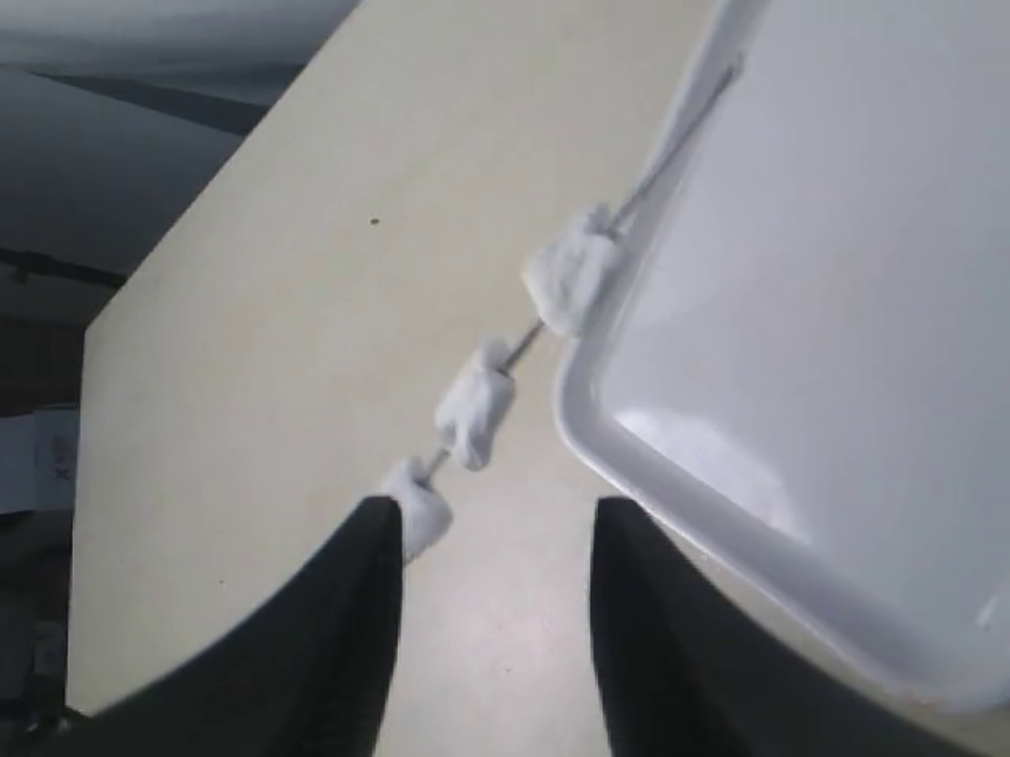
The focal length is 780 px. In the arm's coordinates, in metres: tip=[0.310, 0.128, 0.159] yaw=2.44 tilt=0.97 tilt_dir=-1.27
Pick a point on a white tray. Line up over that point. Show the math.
White tray: at (786, 379)
Going straight down, the gripper lands at: (942, 503)
Gap right in the image ≈ -0.048 m
Gap up in the image ≈ 0.038 m
Image right, in the arm's axes = (cos(yaw), sin(yaw)) = (cos(2.44), sin(2.44)) = (-0.764, 0.645)
Image up, in the arm's axes = (-sin(yaw), cos(yaw)) = (-0.645, -0.764)
Move = gap right · image right + gap up · image up = -0.048 · (-0.764, 0.645) + 0.038 · (-0.645, -0.764) = (0.012, -0.060) m
Target = tip + move = (0.310, 0.128) + (0.012, -0.060) = (0.322, 0.068) m
Length of the move = √(0.012² + (-0.060)²) = 0.061 m
Lined up before the move (within 0.02 m)? 0.061 ≥ 0.02, so no
